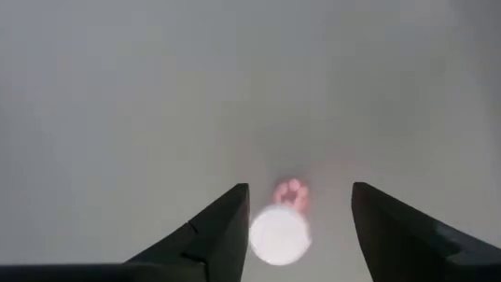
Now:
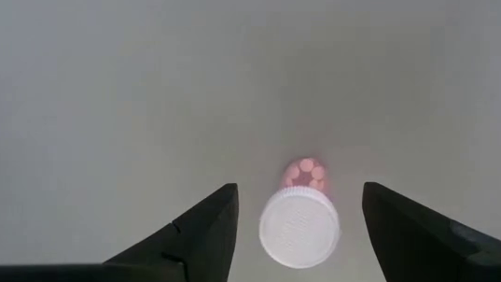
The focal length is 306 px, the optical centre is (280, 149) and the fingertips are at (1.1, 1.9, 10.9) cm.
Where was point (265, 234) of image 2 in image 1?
[255, 238]
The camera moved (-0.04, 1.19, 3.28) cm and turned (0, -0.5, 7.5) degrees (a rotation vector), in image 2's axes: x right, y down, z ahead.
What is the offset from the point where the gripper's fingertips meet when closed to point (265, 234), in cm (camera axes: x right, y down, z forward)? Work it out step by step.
In image 1: (255, 238)
Lens distortion: small
Corrected for the turn = (255, 238) rotated by (0, 0.5, -7.5) degrees = (269, 240)
Parallax in y = 240 - 234 = 6 px, too small to triangulate
Estimated depth ≈ 9.6 cm
Right of the camera = (x - centre x) × depth / focal length = (265 - 280) × 9.6 / 306 = -0.5 cm
Down from the camera = (y - centre y) × depth / focal length = (234 - 149) × 9.6 / 306 = 2.7 cm
Offset = (right, down, depth) - fingertips = (-0.5, 2.7, 9.6) - (1.1, 1.9, 10.9) = (-1.6, 0.8, -1.3) cm
Between the fingers? yes
